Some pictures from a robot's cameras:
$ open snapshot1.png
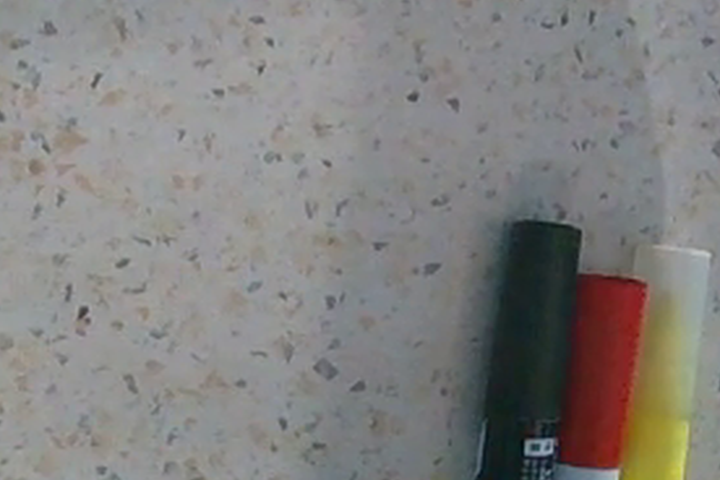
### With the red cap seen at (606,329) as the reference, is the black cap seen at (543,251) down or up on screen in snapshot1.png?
Up

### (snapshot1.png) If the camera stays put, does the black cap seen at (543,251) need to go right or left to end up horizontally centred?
Left

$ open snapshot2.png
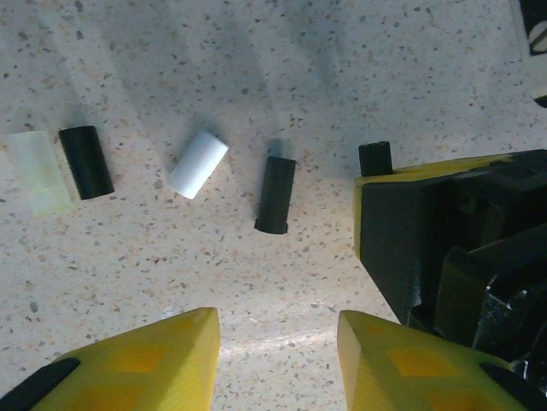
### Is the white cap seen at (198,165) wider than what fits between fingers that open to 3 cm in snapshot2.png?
No

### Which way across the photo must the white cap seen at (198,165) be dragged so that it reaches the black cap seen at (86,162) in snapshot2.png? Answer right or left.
Left

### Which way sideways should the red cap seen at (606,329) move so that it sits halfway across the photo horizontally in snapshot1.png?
Left

